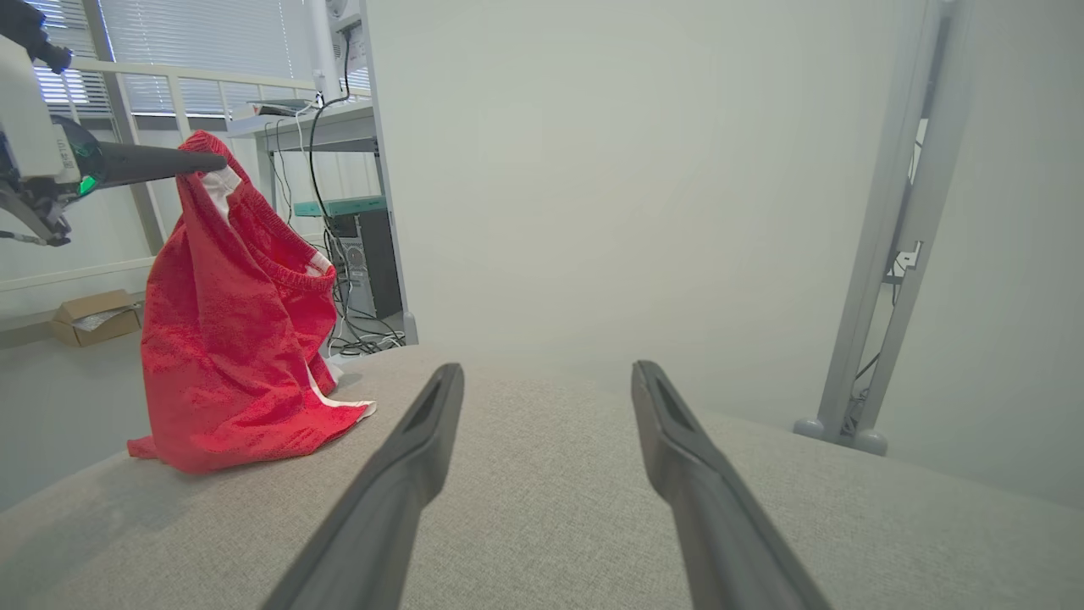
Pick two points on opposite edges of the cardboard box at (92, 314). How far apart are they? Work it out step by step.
Real size ≈ 18.2 cm
Edges: (88, 296), (99, 342)
Size in pixels = sqrt((99 - 88)^2 + (342 - 296)^2) = 47 px
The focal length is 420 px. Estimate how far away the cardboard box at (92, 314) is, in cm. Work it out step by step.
Depth = focal length * real size / size in pixels = 420 * 18.2 / 47 = 162.6 cm
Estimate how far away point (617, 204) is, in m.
0.691
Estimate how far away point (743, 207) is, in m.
0.582
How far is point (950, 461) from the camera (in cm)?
51.8
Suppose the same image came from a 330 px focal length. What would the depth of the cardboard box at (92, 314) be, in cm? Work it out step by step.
Depth = focal length * real size / size in pixels = 330 * 18.2 / 47 = 127.8 cm
